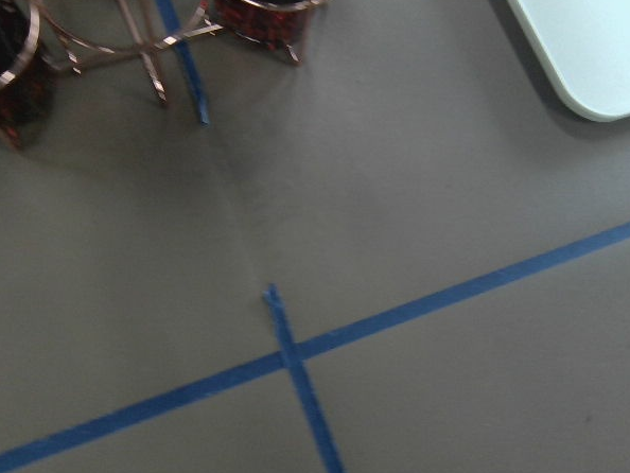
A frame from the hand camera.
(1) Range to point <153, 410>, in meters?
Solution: approximately 0.257 meters
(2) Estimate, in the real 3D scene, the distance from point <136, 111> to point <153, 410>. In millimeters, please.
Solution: approximately 174 millimeters
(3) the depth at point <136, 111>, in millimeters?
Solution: approximately 301 millimeters
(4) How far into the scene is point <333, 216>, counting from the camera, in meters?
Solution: approximately 0.300 meters
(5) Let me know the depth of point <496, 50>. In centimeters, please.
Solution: approximately 35.5 centimeters
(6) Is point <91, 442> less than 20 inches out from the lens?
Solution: yep
